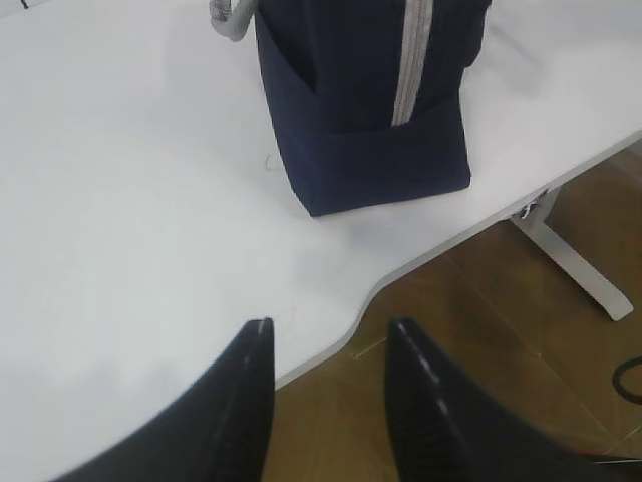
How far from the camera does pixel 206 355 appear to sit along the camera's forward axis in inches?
13.48

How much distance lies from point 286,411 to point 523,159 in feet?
2.615

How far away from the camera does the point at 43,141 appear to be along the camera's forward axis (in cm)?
48.9

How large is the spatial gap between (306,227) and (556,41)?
1.126ft

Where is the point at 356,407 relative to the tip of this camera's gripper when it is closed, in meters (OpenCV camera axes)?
(0.072, 0.346, 0.918)

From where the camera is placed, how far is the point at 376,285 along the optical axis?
36.8cm

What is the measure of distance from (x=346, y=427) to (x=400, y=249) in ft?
2.453

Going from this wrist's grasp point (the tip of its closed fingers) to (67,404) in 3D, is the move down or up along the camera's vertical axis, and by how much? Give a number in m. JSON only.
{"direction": "down", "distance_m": 0.083}

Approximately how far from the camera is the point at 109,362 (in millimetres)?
345

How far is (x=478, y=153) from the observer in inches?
17.11

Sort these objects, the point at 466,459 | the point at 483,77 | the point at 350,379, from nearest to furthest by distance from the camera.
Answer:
the point at 466,459 < the point at 483,77 < the point at 350,379

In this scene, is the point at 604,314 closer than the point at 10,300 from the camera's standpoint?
No

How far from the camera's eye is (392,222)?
15.68 inches

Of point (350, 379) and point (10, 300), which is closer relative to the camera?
point (10, 300)

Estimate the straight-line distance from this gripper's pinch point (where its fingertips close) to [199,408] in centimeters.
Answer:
4.7

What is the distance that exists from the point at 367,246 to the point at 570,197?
112.4cm

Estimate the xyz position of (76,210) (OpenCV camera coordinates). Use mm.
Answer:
(-212, -12, 431)

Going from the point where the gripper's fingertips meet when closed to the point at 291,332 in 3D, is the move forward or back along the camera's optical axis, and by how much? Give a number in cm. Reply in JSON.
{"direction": "forward", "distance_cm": 22.8}

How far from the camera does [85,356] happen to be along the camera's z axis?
348 mm

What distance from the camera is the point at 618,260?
1.193 metres

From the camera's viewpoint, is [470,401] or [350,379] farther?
[350,379]

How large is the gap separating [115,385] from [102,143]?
248 millimetres

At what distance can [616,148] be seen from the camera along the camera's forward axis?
0.438 metres

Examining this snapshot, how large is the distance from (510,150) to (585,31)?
0.203 m

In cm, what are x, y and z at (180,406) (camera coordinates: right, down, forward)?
(-2.2, 2.9, 7.9)

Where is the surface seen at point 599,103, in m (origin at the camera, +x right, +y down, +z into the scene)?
(0.257, -0.111, 0.460)

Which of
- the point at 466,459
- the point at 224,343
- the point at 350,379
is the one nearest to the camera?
the point at 466,459
